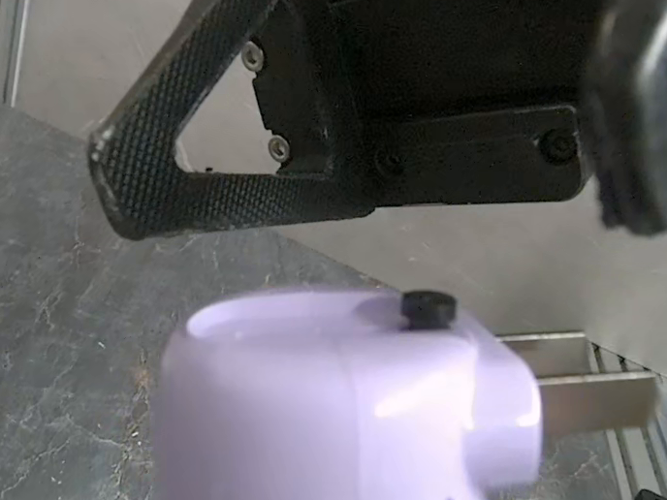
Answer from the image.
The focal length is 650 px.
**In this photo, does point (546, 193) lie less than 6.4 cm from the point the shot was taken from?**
no

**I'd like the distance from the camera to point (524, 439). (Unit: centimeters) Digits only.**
7

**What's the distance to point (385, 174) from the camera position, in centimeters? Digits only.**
16

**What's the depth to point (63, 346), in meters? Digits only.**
0.45

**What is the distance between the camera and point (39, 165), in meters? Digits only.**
0.63

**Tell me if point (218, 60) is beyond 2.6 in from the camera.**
yes

